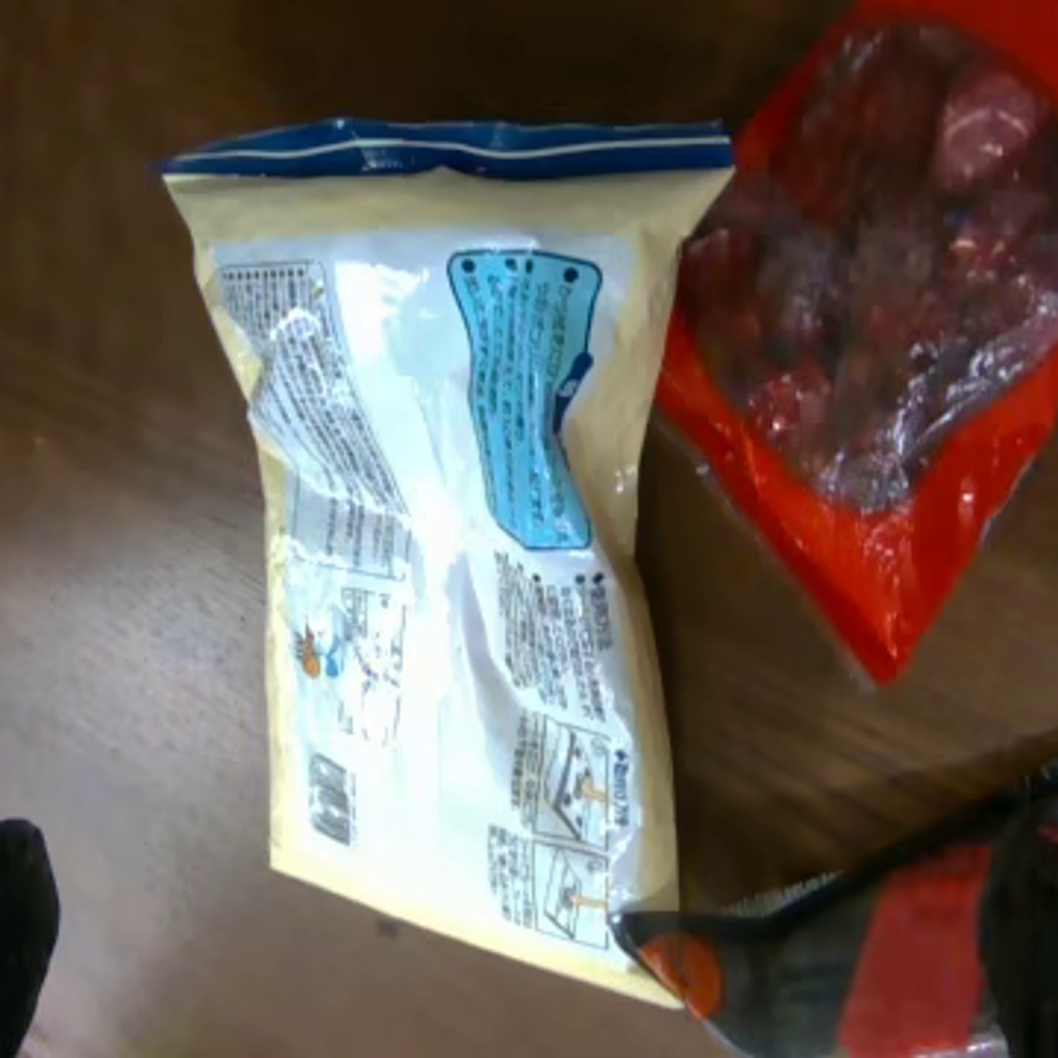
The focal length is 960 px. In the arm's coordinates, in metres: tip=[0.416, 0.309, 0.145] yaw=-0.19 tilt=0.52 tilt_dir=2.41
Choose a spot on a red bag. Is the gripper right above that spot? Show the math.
Red bag: at (1033, 163)
Going straight down, the gripper lands at: (790, 578)
Gap right in the picture ≈ 0.043 m
Gap up in the picture ≈ 0.082 m
Picture right, in the arm's axes = (cos(yaw), sin(yaw)) = (cos(-0.19), sin(-0.19)) = (0.982, -0.189)
Picture up, in the arm's axes = (-sin(yaw), cos(yaw)) = (0.189, 0.982)
Move = gap right × picture right + gap up × picture up = 0.043 × (0.982, -0.189) + 0.082 × (0.189, 0.982) = (0.058, 0.072) m
Goal = tip + move = (0.416, 0.309) + (0.058, 0.072) = (0.474, 0.381) m
Length of the move = √(0.058² + 0.072²) = 0.092 m
Lined up (within 0.02 m)? 0.092 ≥ 0.02, so no
